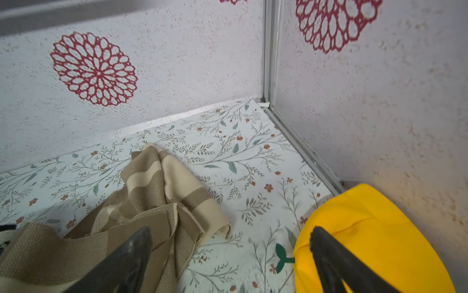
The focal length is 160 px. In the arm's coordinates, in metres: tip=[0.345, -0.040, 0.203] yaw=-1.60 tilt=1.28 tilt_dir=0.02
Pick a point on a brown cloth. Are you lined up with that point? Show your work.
Brown cloth: at (163, 199)
Spot straight below the gripper: (253, 291)
Gap right in the image ≈ -0.153 m
Gap up in the image ≈ 0.118 m
Image right, in the arm's axes = (cos(yaw), sin(yaw)) = (cos(-1.60), sin(-1.60)) = (-0.029, -1.000)
Image up, in the arm's axes = (-sin(yaw), cos(yaw)) = (1.000, -0.029)
Move = gap right × image right + gap up × image up = -0.153 × (-0.029, -1.000) + 0.118 × (1.000, -0.029) = (0.122, 0.150) m
New position = tip + move = (0.345, -0.040) + (0.122, 0.150) = (0.467, 0.110) m
Distance to move = √(0.122² + 0.150²) = 0.193 m
Lined up (within 0.02 m)? 0.193 ≥ 0.02, so no
